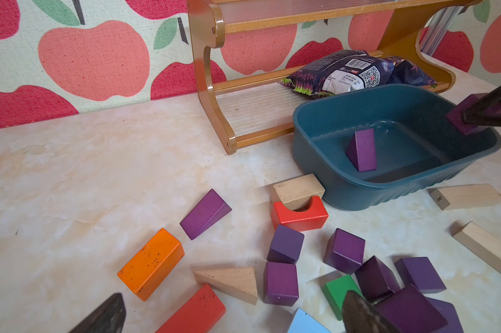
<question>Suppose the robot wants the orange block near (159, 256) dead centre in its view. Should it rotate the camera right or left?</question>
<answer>Left</answer>
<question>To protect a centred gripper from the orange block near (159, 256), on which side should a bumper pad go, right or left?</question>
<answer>Left</answer>
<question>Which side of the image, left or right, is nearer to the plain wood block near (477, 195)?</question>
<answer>Right</answer>
